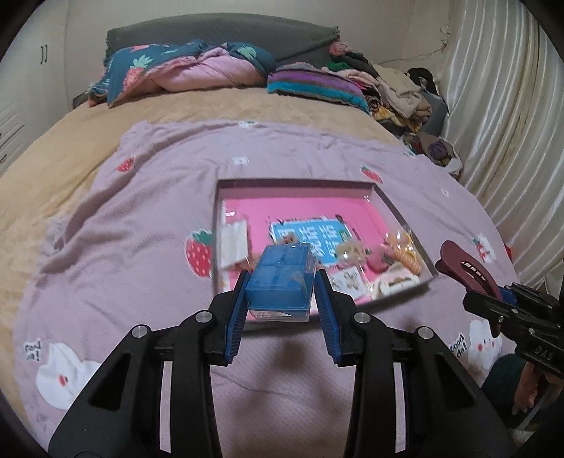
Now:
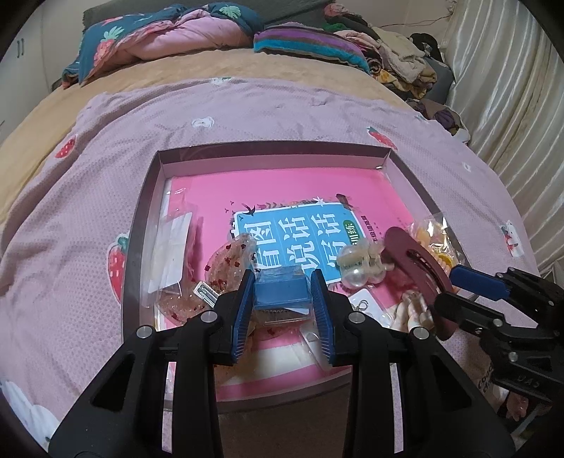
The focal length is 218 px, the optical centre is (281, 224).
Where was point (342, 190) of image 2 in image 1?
[339, 211]
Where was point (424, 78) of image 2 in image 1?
[420, 112]
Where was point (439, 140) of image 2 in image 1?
[423, 172]
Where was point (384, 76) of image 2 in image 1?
[382, 113]
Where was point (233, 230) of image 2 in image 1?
[271, 233]
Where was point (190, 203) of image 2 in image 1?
[240, 215]
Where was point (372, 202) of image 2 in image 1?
[360, 220]
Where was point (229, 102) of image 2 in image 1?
[257, 145]
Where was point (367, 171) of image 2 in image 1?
[357, 199]
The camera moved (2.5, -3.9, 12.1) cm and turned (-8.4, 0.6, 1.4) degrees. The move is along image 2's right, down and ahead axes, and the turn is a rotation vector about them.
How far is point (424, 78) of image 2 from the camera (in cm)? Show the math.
Match in image 1: (420, 112)
Lens distortion: too large to triangulate
Depth ≈ 113.3 cm
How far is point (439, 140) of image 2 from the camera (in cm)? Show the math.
Match in image 1: (423, 172)
Lens distortion: too large to triangulate
Depth ≈ 44.3 cm
